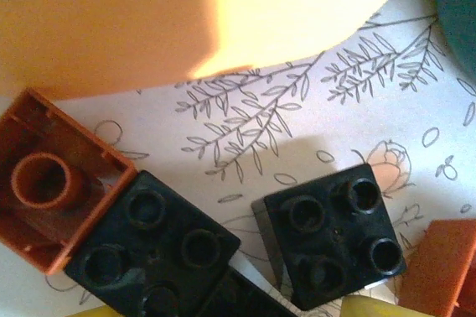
Query: Which sideways move, left or right, gets the gripper away from the orange-yellow tray at (85, 35)?
Result: Right
Query: Moving right, would the gripper be retreating from the upturned orange-brown brick at (38, 186)? True or false?
Result: True
Query: Assuming the upturned orange-brown brick at (38, 186) stays put, should the orange-yellow tray at (85, 35) be carried down or up in the picture to reach it?
Result: Down
